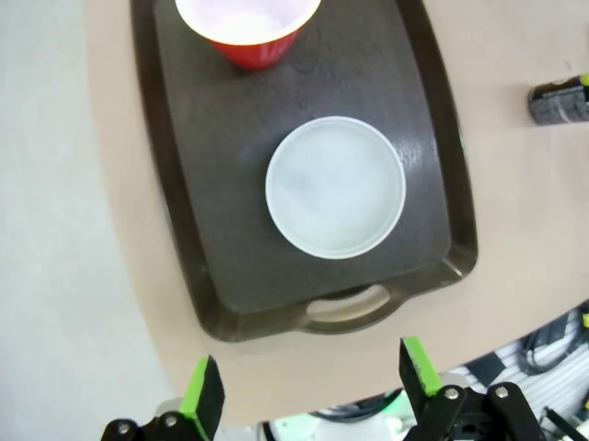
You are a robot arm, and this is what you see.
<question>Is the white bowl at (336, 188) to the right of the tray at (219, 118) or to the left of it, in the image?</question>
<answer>right</answer>
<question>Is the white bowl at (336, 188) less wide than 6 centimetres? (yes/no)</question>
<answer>no</answer>
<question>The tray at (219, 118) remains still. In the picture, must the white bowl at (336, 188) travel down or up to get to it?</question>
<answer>up</answer>
